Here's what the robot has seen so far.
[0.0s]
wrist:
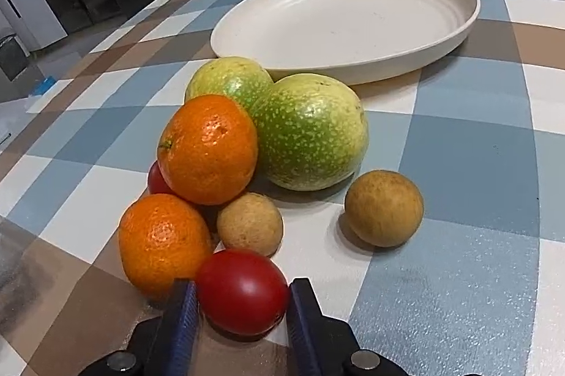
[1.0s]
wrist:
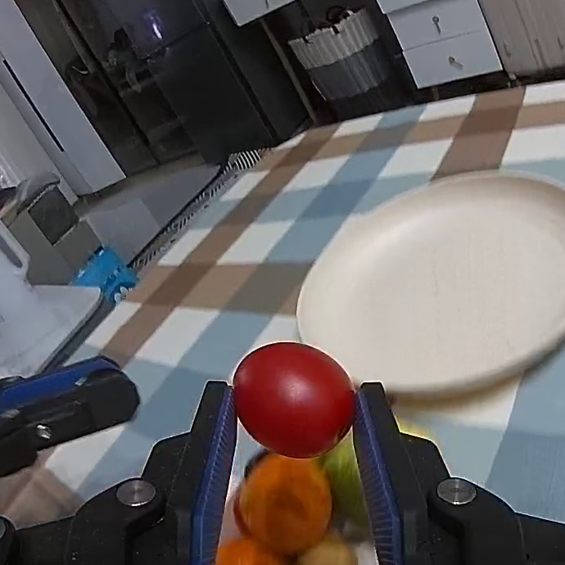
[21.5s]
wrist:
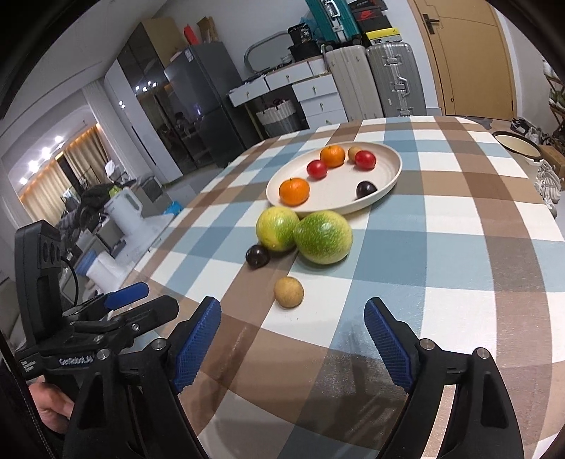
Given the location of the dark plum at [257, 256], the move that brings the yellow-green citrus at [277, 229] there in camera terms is 2 centimeters left, 3 centimeters down and 2 centimeters forward.
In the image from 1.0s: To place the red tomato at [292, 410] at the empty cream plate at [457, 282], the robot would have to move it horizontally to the right in the image.
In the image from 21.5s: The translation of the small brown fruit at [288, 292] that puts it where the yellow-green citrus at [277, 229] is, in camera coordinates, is 1 centimeter left, 5 centimeters up and 4 centimeters forward.
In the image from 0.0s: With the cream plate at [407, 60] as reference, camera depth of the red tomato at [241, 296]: closer.
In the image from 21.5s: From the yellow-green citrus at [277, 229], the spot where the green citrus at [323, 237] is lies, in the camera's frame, 4 centimeters right, 1 centimeter down and 3 centimeters back.
